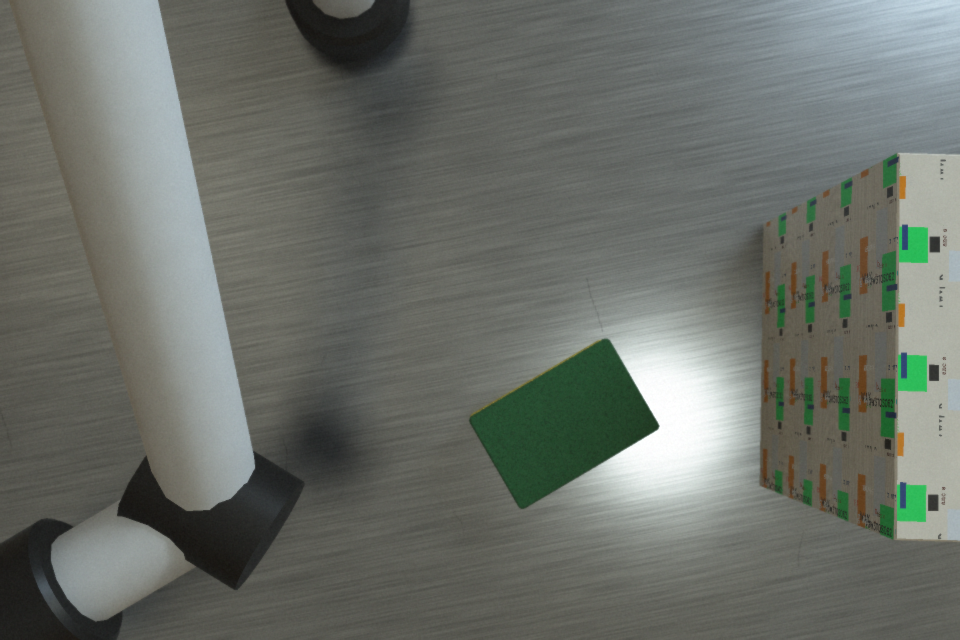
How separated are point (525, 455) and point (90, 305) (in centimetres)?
28.7

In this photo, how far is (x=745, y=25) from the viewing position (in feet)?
2.171

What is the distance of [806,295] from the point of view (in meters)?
0.563

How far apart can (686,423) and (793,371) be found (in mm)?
89

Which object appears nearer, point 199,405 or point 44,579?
point 199,405

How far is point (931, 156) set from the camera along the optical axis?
1.452ft

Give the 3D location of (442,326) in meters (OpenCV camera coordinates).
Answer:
(-0.023, 0.004, 0.652)

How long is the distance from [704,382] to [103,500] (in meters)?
0.379

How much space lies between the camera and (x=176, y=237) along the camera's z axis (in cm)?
36.9

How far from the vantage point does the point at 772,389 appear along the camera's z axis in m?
0.623

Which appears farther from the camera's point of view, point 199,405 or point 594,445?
point 594,445

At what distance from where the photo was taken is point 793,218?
59.1 centimetres

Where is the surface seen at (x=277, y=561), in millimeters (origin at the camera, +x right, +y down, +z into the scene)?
(-125, 149, 645)

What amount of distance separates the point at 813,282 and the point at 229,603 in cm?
39.4

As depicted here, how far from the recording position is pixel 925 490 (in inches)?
17.14

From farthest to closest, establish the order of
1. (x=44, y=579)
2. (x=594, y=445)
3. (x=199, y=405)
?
(x=594, y=445) → (x=44, y=579) → (x=199, y=405)

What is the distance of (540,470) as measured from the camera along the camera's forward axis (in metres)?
0.610
